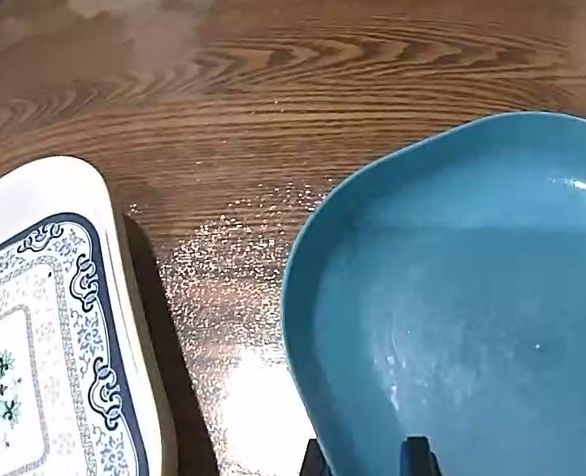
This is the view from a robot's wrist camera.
The range from the camera to the wooden table near (290, 67) is 8.4 in.
Looking through the camera, the blue square plate near (501, 319) is about 5.1 in away.
Subtracting the depth of the point at (85, 473) from that of the point at (205, 132) gives 2.9 in.
